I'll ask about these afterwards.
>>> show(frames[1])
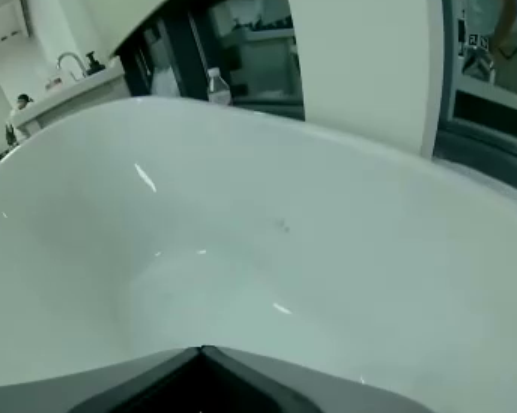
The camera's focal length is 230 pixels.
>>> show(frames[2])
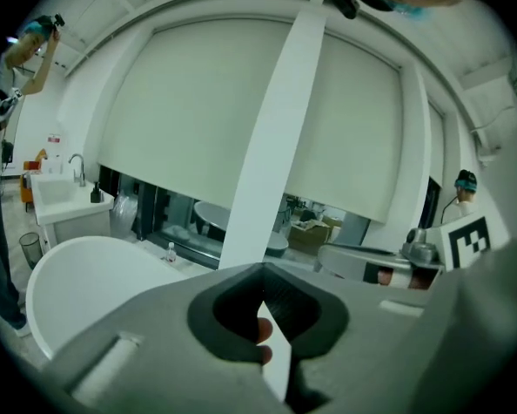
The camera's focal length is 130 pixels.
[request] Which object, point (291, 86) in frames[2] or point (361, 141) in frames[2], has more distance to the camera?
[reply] point (361, 141) in frames[2]
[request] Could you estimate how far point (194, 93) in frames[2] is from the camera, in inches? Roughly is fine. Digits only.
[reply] 25
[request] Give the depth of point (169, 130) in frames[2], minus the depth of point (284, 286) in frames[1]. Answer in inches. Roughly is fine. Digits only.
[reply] 4
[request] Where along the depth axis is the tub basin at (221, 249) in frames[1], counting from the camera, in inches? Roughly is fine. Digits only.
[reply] 28
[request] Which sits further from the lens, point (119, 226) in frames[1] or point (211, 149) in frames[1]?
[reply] point (119, 226) in frames[1]
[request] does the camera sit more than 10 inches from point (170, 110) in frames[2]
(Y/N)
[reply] Y
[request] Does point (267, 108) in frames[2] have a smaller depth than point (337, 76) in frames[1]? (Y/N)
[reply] N
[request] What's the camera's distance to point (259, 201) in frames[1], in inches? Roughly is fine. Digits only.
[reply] 21
